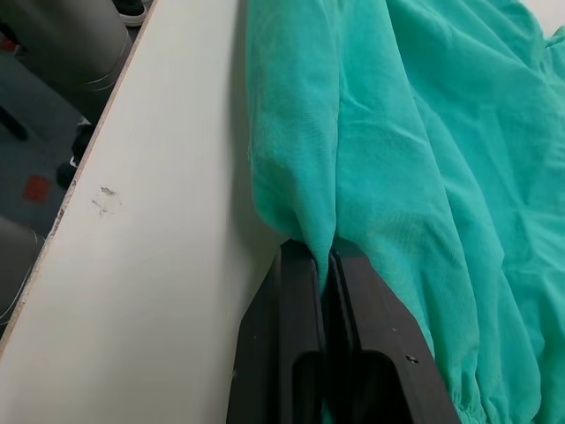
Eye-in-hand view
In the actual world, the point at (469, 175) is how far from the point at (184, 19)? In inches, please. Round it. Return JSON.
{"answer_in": 5}

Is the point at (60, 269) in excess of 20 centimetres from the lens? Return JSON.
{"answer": false}

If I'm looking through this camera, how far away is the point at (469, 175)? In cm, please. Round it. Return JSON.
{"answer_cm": 14}

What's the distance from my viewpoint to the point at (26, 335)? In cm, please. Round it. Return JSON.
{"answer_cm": 9}

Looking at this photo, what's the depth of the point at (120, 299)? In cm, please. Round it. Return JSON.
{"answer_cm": 11}

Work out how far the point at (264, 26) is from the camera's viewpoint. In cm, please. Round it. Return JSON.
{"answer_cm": 11}

